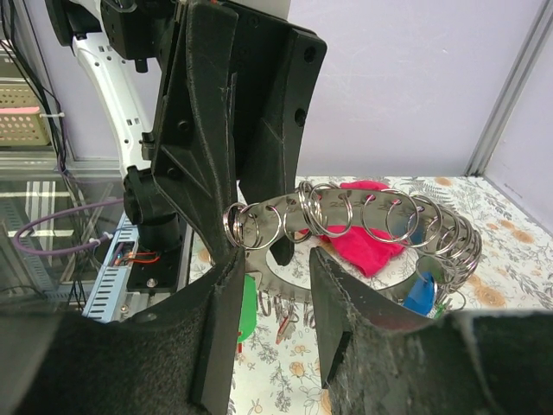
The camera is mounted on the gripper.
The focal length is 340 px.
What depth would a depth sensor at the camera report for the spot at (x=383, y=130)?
0.822 meters

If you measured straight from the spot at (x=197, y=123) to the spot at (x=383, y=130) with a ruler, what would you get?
0.743 meters

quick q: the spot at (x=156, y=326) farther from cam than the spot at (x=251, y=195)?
No

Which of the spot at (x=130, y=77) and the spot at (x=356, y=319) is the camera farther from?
The spot at (x=130, y=77)

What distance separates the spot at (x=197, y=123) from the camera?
0.156 meters

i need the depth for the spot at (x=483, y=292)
0.535 meters

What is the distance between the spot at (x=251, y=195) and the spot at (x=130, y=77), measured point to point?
0.364 meters

